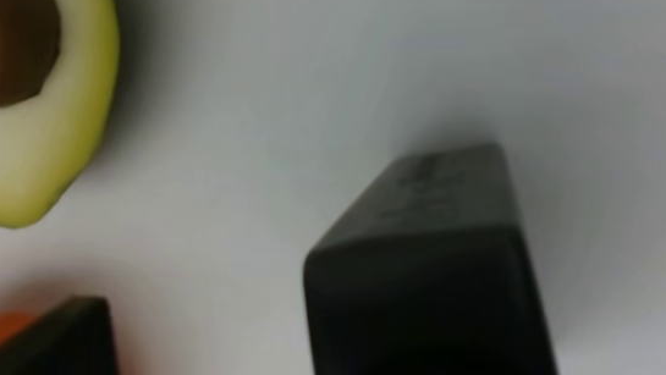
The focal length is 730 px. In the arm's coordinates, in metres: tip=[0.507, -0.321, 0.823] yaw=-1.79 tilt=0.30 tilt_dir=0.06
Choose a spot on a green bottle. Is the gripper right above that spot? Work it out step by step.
Green bottle: pixel (425, 287)
Where the gripper would land: (415, 335)
Error right in the image ≈ 0.002 m
Error up in the image ≈ 0.013 m
Image right, in the arm's axes = (cos(yaw), sin(yaw)) = (cos(-1.79), sin(-1.79)) = (-0.217, -0.976)
Image up, in the arm's axes = (-sin(yaw), cos(yaw)) = (0.976, -0.217)
Move = error right × image right + error up × image up = 0.002 × (-0.217, -0.976) + 0.013 × (0.976, -0.217) = (0.012, -0.005) m
New position = tip + move = (0.507, -0.321) + (0.012, -0.005) = (0.519, -0.326) m
Distance to move = √(0.012² + (-0.005)²) = 0.013 m
Lined up (within 0.02 m)? 0.013 < 0.02, so yes
